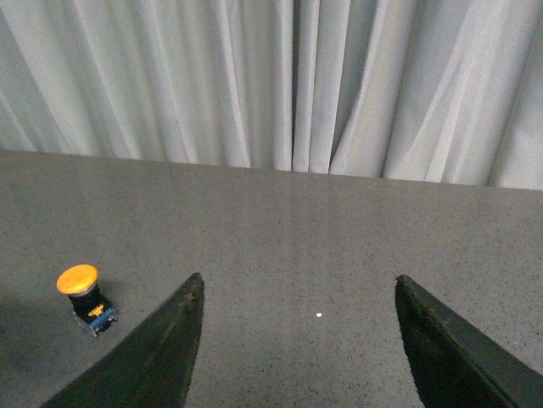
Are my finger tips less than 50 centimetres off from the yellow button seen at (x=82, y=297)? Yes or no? Yes.
